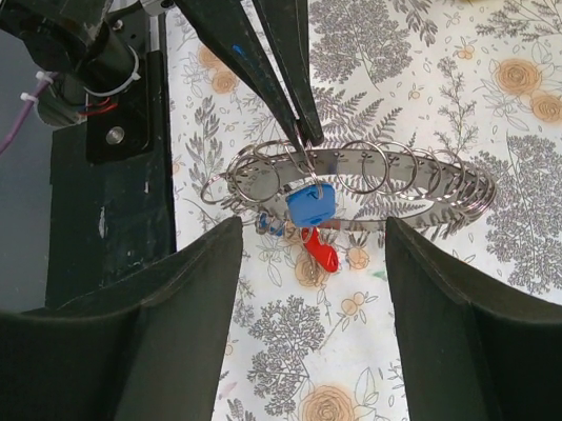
Along where the gripper points, the separation between its tips and the red key seen at [323, 253] is 3.2 inches.
Straight-line range from the fingertips to the tiny shiny blue key seen at [309, 211]: 1.5 inches.
Laterally, the red key seen at [323, 253] lies away from the gripper tips by 0.3 inches right.
